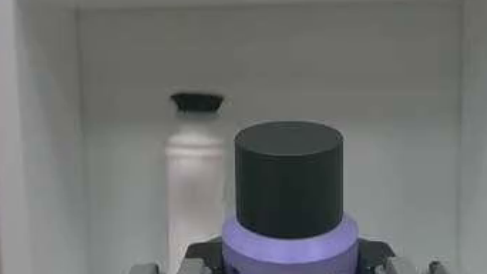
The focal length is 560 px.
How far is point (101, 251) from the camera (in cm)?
40.0
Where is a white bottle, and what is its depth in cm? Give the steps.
Position in the image: (194, 153)
Opposite edges: (168, 187), (224, 187)
Size in the image = 224 - 168 = 56 px
Real size ~ 3.4 cm
Distance from the camera = focal length * real size / size in the image = 560 * 3.4 / 56 = 34.0 cm
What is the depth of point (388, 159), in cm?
38.3
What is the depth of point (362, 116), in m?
0.382
